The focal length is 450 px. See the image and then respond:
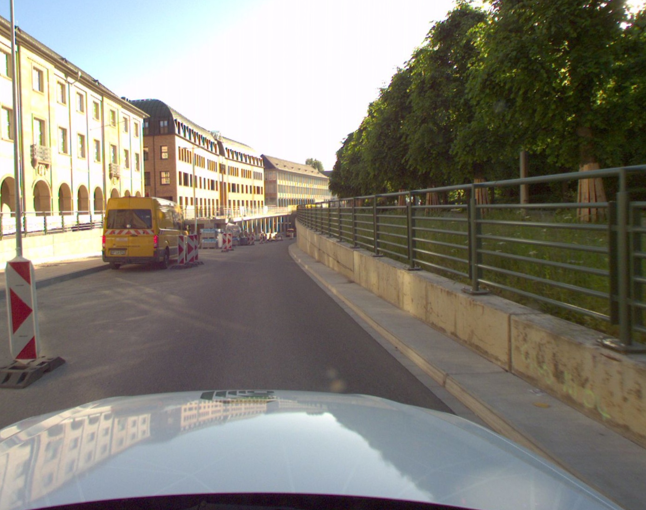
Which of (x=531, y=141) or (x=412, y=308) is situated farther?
(x=531, y=141)

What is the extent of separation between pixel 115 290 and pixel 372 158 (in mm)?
20138

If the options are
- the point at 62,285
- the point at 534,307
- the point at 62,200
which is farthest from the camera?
the point at 62,200

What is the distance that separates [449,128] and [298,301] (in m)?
15.4

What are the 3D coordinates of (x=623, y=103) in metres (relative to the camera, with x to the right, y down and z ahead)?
(8.13, -4.23, 14.25)

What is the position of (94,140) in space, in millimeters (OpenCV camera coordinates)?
(-21558, -10591, 38477)

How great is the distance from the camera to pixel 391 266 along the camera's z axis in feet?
26.3

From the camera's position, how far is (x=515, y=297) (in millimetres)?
5587

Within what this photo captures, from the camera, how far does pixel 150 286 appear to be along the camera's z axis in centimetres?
1069

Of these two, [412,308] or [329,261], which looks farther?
[329,261]

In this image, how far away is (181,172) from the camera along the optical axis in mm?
65487

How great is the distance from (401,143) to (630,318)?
25.5 meters

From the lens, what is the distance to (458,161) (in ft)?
68.7

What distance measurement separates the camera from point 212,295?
9.43m

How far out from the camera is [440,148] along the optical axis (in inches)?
816

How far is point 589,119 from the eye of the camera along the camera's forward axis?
47.7ft

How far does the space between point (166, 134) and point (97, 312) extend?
60.9m

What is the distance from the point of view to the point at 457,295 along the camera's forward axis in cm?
560

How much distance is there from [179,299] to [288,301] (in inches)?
87.5

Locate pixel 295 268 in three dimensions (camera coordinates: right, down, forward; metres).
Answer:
(-1.05, 0.46, 15.30)

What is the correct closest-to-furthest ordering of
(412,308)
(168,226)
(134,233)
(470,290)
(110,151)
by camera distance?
1. (470,290)
2. (412,308)
3. (134,233)
4. (168,226)
5. (110,151)

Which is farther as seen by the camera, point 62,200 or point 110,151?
point 110,151

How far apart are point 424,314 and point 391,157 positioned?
70.2 ft
